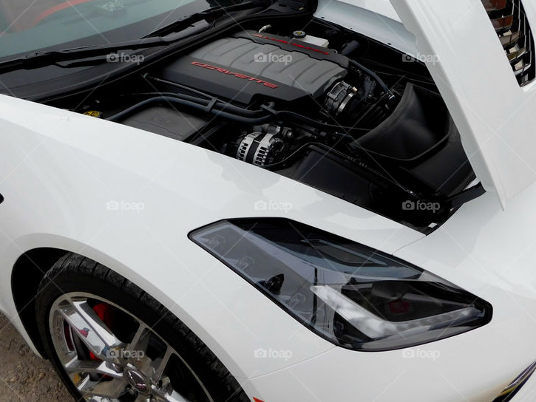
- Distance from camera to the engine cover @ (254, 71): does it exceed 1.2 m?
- yes
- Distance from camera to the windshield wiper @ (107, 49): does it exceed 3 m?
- no
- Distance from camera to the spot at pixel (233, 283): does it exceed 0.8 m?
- yes
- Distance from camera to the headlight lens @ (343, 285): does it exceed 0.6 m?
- yes
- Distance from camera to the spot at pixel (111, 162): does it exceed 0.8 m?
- yes
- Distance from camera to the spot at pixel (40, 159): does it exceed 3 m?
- no
